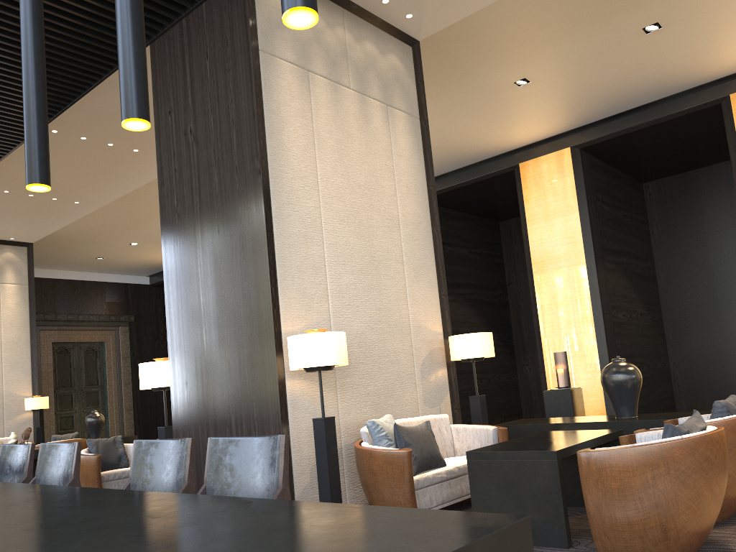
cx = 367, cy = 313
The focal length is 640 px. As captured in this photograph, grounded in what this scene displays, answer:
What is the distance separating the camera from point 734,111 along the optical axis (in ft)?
26.3

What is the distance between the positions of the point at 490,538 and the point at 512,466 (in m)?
2.67

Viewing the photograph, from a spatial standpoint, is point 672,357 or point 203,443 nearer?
point 203,443

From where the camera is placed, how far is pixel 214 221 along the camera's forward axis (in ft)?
15.2

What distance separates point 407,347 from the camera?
208 inches

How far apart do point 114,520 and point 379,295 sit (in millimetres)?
3674

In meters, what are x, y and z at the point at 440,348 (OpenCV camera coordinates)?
(0.65, 0.31, 5.65)

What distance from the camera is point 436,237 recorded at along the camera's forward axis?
5.85m

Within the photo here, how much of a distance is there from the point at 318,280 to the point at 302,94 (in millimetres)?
1415

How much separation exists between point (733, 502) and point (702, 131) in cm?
720

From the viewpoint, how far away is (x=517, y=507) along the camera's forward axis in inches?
141

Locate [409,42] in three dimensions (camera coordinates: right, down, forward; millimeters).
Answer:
(389, -2557, 5988)

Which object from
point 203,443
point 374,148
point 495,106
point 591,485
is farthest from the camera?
point 495,106

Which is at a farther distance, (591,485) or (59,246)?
(59,246)

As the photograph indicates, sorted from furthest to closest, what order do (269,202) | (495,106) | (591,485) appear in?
1. (495,106)
2. (269,202)
3. (591,485)

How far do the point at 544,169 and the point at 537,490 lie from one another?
714 cm

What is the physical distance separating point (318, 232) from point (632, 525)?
283 centimetres

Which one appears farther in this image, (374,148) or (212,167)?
(374,148)

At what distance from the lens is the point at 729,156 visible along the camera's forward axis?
410 inches

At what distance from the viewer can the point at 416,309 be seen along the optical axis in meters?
5.45

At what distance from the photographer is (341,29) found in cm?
524

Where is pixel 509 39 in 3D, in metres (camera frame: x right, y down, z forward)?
(1.48, -2.85, 6.62)

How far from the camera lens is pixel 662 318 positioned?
11252mm
